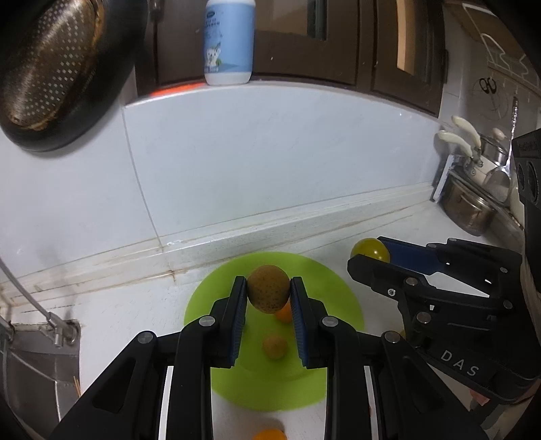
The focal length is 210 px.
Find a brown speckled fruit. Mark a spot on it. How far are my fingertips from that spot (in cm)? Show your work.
Where the fingertips would meet: pixel (267, 283), depth ~ 13.1 cm
Brown speckled fruit: pixel (267, 281), depth ~ 10.6 cm
Forward = object depth - fingertip depth = 10.6 - 13.1 = -2.5 cm
Right of the fingertips ~ 0.0 cm
Down from the fingertips ~ -0.7 cm
Straight-line distance = sqrt(forward**2 + right**2 + down**2) = sqrt((-2.5)**2 + 0.0**2 + (-0.7)**2) = 2.6 cm
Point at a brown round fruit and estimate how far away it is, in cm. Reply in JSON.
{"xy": [275, 346], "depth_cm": 19.6}
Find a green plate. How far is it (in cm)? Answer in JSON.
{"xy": [260, 384], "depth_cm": 17.3}
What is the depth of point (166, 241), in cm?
27.9
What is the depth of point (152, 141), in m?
0.190
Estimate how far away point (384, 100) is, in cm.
29.0
